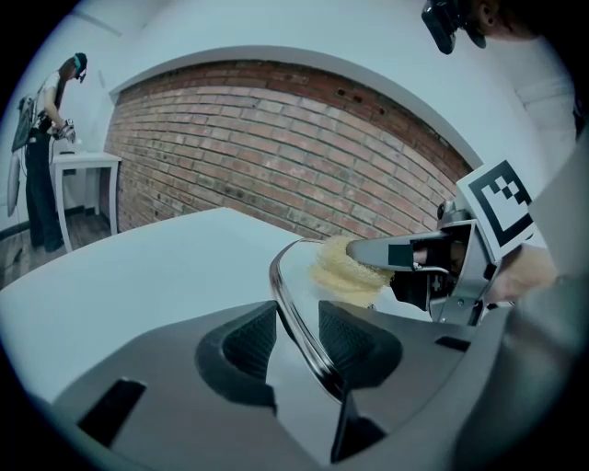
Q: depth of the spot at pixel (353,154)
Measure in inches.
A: 19.4 inches
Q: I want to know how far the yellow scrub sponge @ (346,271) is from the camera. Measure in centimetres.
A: 16.2 centimetres
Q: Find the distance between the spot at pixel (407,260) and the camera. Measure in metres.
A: 0.106 metres
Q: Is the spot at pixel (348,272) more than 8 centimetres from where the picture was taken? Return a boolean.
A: true
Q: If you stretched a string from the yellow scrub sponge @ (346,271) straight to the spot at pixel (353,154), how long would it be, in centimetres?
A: 52.5 centimetres
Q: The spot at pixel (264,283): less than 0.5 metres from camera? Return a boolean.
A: true
